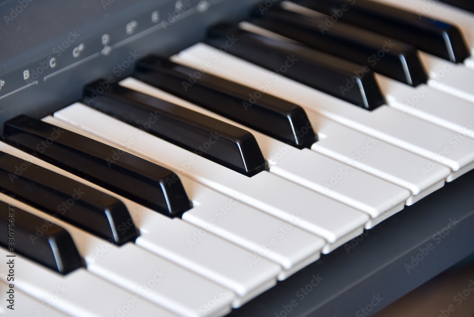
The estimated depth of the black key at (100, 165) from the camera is 35 cm.
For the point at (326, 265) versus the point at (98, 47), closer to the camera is the point at (326, 265).
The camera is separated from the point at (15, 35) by 36 cm.
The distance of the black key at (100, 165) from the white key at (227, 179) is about 5 cm.
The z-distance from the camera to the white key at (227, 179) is 35 cm.
